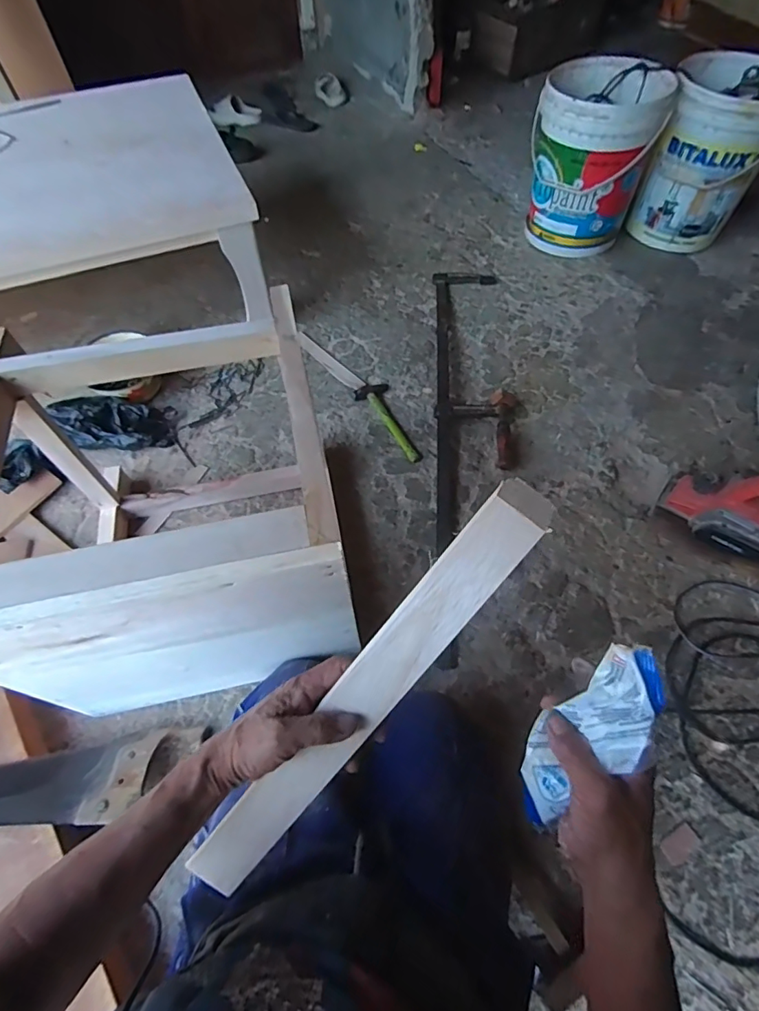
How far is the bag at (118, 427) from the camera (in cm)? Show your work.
Edge pixels: (52, 420), (172, 425)
Real size ≈ 26.5 cm
Size in pixels = √((172 − 52)² + (425 − 420)²) = 120 px
Focal length ≈ 500 px
Depth = focal length × real size / size in pixels = 500 × 26.5 / 120 = 110.4 cm
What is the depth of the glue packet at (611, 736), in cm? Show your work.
Edge pixels: (524, 806), (661, 675)
Real size ≈ 14.8 cm
Size in pixels = √((661 − 524)² + (806 − 675)²) = 190 px
Depth = focal length × real size / size in pixels = 500 × 14.8 / 190 = 38.9 cm
